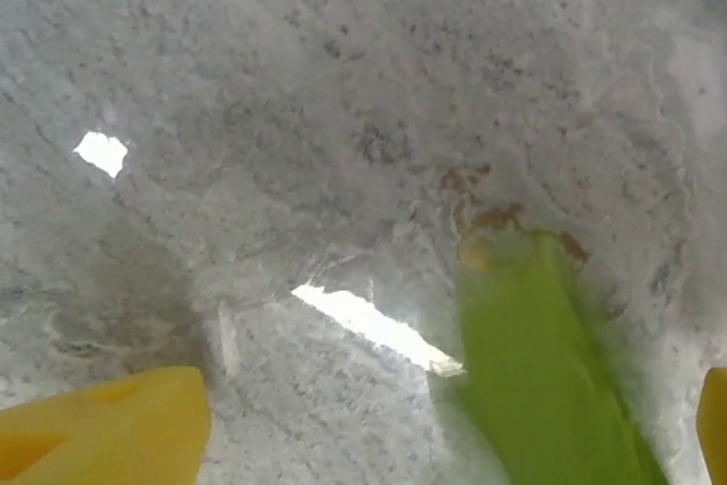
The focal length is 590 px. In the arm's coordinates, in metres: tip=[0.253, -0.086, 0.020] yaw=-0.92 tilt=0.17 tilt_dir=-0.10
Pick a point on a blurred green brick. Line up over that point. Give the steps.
Blurred green brick: pixel (548, 402)
Spot straight below the gripper: (444, 365)
Offset right in the picture: about 0.018 m
Offset up in the picture: about -0.008 m
Picture right, in the arm's axes = (cos(yaw), sin(yaw)) = (cos(-0.92), sin(-0.92)) = (0.606, -0.796)
Picture up, in the arm's axes = (-sin(yaw), cos(yaw)) = (0.796, 0.606)
Move = offset right * picture right + offset up * picture up = 0.018 * (0.606, -0.796) + (-0.008) * (0.796, 0.606) = (0.005, -0.019) m
Target = tip + move = (0.253, -0.086) + (0.005, -0.019) = (0.258, -0.105) m
Length of the move = sqrt(0.005^2 + (-0.019)^2) = 0.01965 m
Lined up to begin with (within 0.02 m)? 0.01965 < 0.02, so yes
